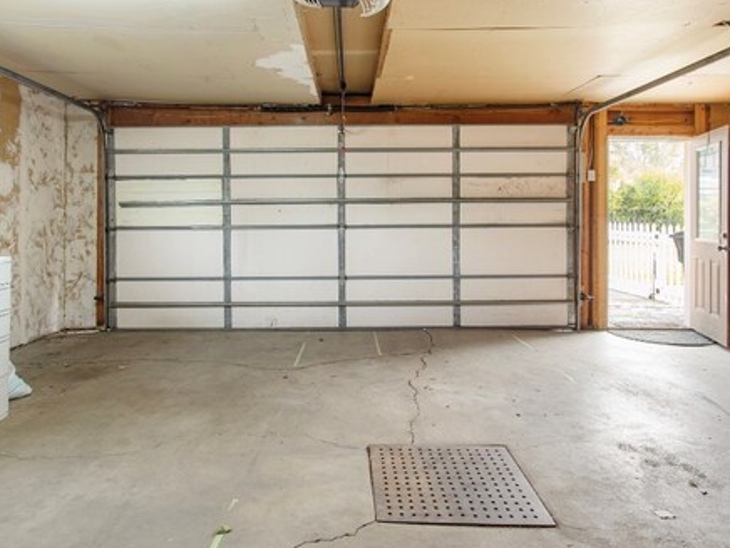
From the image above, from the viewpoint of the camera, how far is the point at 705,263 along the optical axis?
617 centimetres

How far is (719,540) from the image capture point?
7.01 feet

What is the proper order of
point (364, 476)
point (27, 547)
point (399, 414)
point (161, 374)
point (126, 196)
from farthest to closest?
1. point (126, 196)
2. point (161, 374)
3. point (399, 414)
4. point (364, 476)
5. point (27, 547)

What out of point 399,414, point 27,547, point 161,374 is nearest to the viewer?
point 27,547

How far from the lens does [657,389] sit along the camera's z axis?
13.9 ft

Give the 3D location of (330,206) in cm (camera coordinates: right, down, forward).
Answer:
(-43, -82, 676)

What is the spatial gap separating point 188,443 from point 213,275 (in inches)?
151

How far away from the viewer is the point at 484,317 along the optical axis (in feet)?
22.4

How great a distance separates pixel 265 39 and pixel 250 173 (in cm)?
255

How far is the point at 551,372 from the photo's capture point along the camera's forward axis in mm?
4668

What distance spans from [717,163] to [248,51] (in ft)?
16.1

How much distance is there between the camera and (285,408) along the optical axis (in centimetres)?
370

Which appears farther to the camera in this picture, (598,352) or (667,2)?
(598,352)

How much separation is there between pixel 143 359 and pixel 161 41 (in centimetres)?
279

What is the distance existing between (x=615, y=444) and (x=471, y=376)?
5.04 ft

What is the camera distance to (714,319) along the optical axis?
6006 mm

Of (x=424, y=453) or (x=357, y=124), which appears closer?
(x=424, y=453)

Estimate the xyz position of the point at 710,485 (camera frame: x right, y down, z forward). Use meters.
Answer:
(1.62, 0.99, 2.61)

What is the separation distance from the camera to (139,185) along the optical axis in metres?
6.61

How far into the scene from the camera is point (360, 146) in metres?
6.74

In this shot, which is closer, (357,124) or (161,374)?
(161,374)

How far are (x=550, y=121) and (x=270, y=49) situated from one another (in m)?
3.76

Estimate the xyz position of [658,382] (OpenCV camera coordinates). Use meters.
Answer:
(2.32, 0.86, 4.41)
